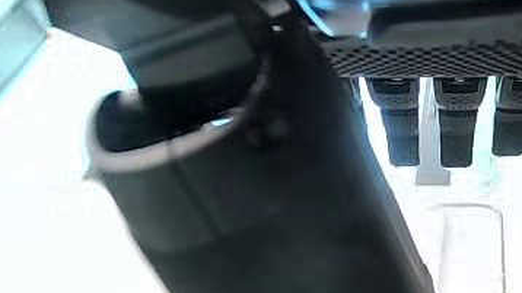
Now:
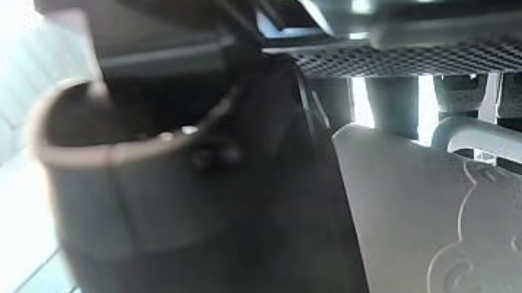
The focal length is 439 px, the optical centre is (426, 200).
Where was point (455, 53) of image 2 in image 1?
on the gripper
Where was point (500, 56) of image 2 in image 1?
on the gripper
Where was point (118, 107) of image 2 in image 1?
on the gripper
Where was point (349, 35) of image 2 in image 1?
on the gripper
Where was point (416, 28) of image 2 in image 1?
on the gripper
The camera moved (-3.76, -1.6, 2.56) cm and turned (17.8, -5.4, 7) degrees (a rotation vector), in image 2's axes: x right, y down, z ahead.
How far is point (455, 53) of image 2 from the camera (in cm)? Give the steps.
In image 1: it moves with the camera, so can't triangulate
Depth by eye ≈ 8.0 cm
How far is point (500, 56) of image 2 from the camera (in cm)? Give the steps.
In image 1: it moves with the camera, so can't triangulate
Depth by eye ≈ 8.1 cm
